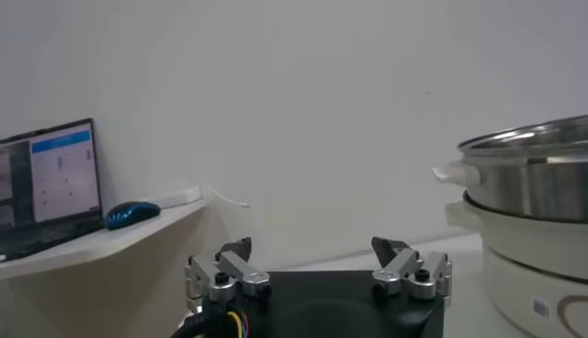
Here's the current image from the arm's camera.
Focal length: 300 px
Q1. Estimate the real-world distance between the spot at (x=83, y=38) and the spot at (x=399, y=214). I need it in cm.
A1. Roughly 84.7 cm in a straight line.

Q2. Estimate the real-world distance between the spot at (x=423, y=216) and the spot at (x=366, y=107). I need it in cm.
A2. Roughly 27.2 cm in a straight line.

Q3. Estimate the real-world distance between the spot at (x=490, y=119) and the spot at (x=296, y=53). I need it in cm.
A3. Roughly 44.1 cm in a straight line.

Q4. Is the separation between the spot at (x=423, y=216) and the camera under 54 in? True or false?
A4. True.

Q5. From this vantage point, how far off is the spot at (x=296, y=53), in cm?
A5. I'd say 66.7 cm.

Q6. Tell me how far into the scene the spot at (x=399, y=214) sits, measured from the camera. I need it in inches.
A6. I'd estimate 26.7 in.

